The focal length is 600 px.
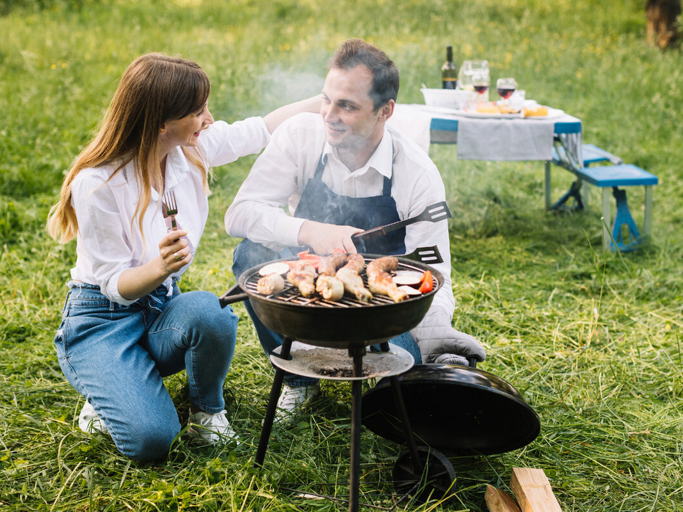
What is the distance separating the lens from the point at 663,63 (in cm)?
1052

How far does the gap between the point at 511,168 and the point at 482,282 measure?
3.37m

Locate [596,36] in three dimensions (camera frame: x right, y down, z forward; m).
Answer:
(5.24, -4.52, 12.41)

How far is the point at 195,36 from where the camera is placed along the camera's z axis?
1035 cm

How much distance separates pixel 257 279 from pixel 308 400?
992 mm

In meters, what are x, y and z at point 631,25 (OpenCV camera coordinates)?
(6.51, -5.18, 13.56)

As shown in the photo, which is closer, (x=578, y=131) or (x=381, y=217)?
(x=381, y=217)

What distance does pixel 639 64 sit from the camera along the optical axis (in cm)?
1046

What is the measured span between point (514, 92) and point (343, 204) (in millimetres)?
2953

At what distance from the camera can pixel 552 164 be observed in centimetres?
660

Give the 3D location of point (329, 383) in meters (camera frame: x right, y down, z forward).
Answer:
(-0.06, 0.69, 3.27)

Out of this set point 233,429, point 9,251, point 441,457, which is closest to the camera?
point 441,457

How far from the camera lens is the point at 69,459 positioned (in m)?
2.62

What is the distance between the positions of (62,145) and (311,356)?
5400 millimetres

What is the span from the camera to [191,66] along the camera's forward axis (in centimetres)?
252

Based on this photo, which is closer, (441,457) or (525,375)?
(441,457)

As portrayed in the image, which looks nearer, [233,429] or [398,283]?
[398,283]

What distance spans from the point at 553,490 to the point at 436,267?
1072 millimetres

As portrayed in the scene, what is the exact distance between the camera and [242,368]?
3418mm

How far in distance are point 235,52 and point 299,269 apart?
7.85m

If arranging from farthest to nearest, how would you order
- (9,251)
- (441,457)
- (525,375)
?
1. (9,251)
2. (525,375)
3. (441,457)

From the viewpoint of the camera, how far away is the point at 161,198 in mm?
2607

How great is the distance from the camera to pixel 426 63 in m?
8.93
